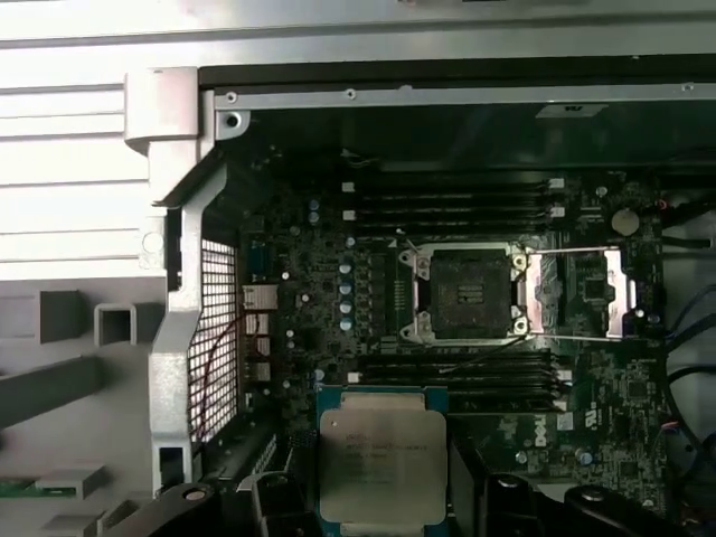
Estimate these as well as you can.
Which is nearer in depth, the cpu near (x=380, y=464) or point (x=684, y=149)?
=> cpu near (x=380, y=464)
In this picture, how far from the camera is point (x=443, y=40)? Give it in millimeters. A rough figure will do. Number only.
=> 352
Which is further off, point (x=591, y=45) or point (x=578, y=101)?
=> point (x=591, y=45)
